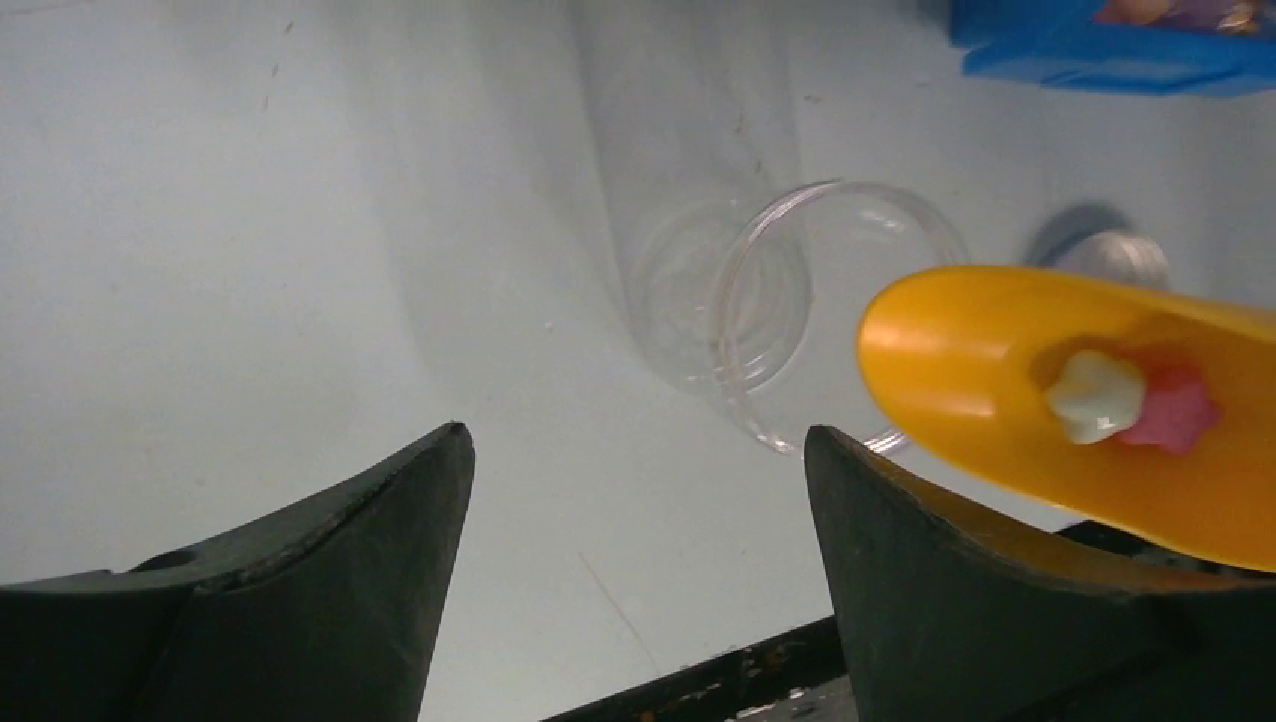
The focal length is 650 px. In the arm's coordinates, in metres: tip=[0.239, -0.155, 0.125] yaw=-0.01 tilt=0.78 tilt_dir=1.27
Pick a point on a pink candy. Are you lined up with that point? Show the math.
Pink candy: at (1177, 409)
Where the gripper would land if it went straight down: (553, 366)
Offset right in the picture ≈ 0.123 m
Offset up in the picture ≈ 0.006 m (measured in the arm's xy plane; from this camera angle, the point appears below the landing spot)
Picture right, in the arm's axes = (cos(yaw), sin(yaw)) = (cos(-0.01), sin(-0.01)) = (1.000, -0.010)
Picture up, in the arm's axes = (-sin(yaw), cos(yaw)) = (0.010, 1.000)
Move = offset right × picture right + offset up × picture up = 0.123 × (1.000, -0.010) + 0.006 × (0.010, 1.000) = (0.123, 0.005) m
New position = tip + move = (0.239, -0.155) + (0.123, 0.005) = (0.362, -0.150) m
Length of the move = √(0.123² + 0.005²) = 0.123 m
Lined up (within 0.02 m)? 0.123 ≥ 0.02, so no
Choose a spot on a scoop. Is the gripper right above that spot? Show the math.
Scoop: at (980, 363)
Where the gripper would land if it went straight down: (553, 366)
Offset right in the picture ≈ 0.083 m
Offset up in the picture ≈ 0.016 m
Picture right, in the arm's axes = (cos(yaw), sin(yaw)) = (cos(-0.01), sin(-0.01)) = (1.000, -0.010)
Picture up, in the arm's axes = (-sin(yaw), cos(yaw)) = (0.010, 1.000)
Move = offset right × picture right + offset up × picture up = 0.083 × (1.000, -0.010) + 0.016 × (0.010, 1.000) = (0.083, 0.015) m
New position = tip + move = (0.239, -0.155) + (0.083, 0.015) = (0.322, -0.140) m
Length of the move = √(0.083² + 0.015²) = 0.084 m
Lined up (within 0.02 m)? 0.084 ≥ 0.02, so no
